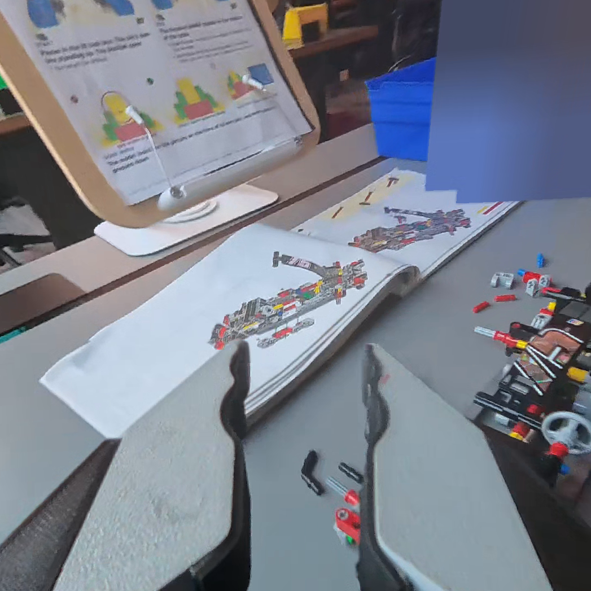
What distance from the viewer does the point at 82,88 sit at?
19.20 inches

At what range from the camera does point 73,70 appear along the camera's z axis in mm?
487

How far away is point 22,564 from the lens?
62 millimetres

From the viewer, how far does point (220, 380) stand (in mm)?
110

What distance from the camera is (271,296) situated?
1.351 feet

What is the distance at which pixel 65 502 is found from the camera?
0.074 meters

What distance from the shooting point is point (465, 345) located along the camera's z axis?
13.24 inches

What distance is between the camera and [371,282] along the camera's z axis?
1.262 feet

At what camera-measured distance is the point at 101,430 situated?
1.017 feet
